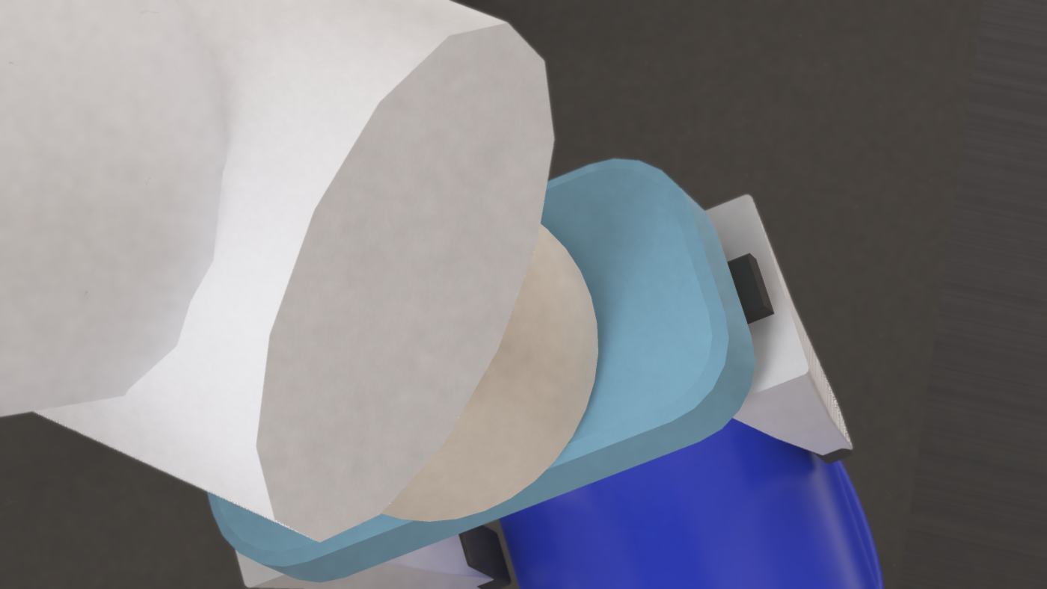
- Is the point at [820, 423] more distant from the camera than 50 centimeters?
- yes
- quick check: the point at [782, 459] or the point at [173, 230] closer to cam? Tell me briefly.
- The nearer one is the point at [173, 230].
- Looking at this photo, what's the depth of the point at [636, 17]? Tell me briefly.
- I'd estimate 273.6 centimeters.
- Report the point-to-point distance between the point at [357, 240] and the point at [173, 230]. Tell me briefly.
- About 3.4 centimeters, straight-line.
